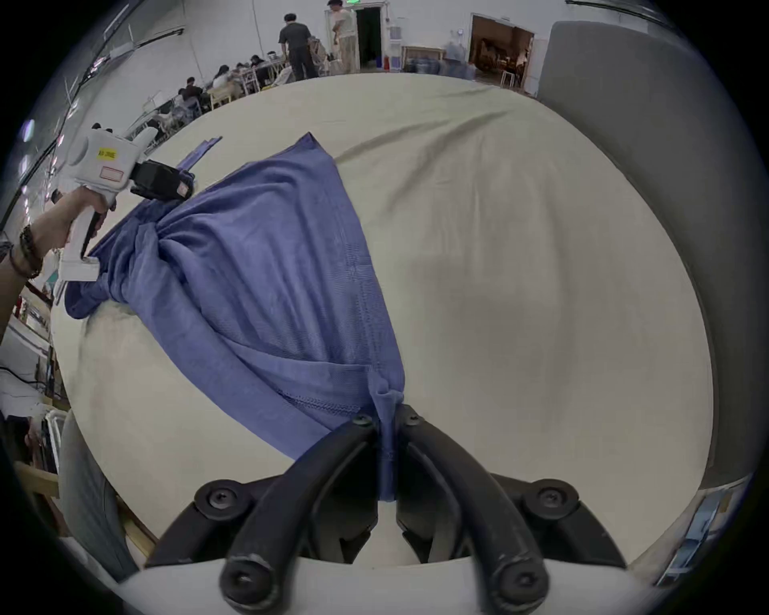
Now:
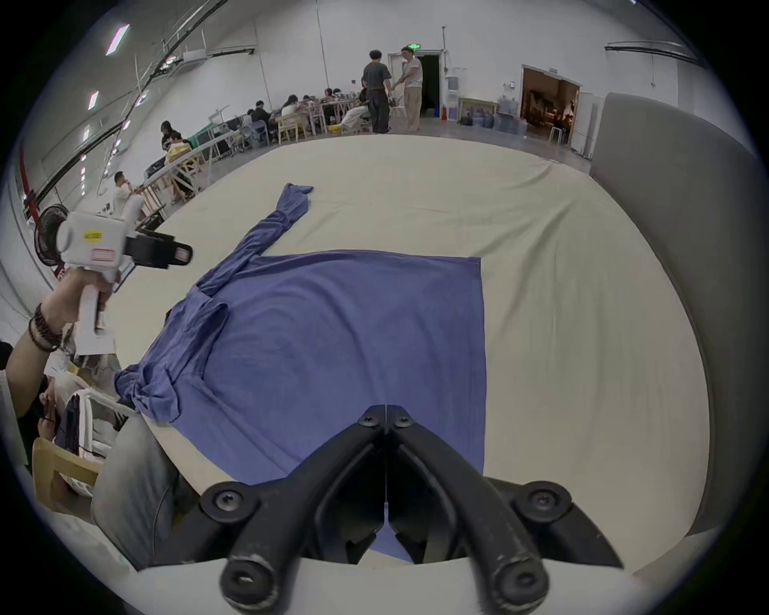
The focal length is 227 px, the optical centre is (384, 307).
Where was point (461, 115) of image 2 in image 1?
[404, 63]
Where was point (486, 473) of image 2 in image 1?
hidden
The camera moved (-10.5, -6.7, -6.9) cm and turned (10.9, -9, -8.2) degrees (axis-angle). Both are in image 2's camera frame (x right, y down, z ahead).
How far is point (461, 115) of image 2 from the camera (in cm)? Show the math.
Same point in image 1: (404, 63)
Lens distortion: too large to triangulate
Estimated depth ≈ 415.0 cm
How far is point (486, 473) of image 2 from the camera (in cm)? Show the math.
Same point in image 1: hidden, so can't triangulate
Estimated depth ≈ 16.3 cm
